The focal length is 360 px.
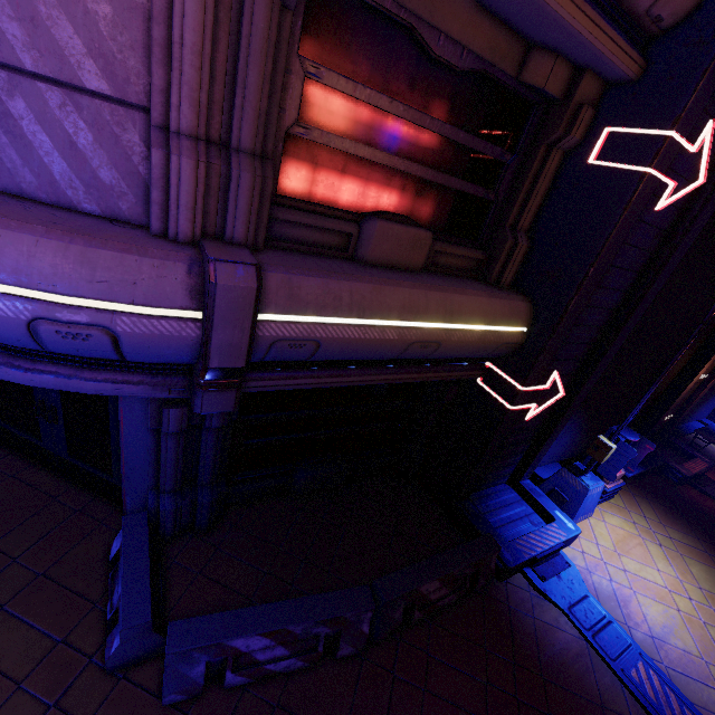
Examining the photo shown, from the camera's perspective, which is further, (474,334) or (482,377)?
(482,377)

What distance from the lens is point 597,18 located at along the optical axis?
12.8ft

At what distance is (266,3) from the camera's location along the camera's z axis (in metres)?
2.97

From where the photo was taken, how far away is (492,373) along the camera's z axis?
6602 millimetres

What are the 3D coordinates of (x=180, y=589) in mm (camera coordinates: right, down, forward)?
(-2515, 3293, 5078)

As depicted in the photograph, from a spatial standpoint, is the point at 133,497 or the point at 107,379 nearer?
the point at 107,379

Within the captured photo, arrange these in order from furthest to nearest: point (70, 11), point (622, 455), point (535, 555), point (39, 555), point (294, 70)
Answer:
point (622, 455) > point (535, 555) > point (39, 555) > point (294, 70) > point (70, 11)

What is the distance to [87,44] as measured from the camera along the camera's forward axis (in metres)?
2.87

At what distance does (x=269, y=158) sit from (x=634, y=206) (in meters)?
4.74

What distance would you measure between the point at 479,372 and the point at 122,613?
607 centimetres

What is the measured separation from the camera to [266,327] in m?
3.68

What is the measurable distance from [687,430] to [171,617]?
19256 mm

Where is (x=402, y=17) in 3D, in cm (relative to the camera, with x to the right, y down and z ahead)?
(48, -357, 375)

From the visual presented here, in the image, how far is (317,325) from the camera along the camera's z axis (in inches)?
156

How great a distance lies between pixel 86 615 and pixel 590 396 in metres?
10.4

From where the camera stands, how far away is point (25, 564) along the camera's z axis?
483 cm

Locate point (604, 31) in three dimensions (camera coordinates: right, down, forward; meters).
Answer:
(2.79, -3.67, 4.03)

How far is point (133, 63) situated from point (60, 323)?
7.36ft

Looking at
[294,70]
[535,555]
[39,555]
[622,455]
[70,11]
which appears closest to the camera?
[70,11]

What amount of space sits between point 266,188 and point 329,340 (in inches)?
67.5

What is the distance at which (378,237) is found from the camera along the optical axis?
4.71 metres

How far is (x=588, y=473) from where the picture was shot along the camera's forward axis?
8398 mm

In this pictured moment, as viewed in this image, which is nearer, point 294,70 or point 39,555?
point 294,70
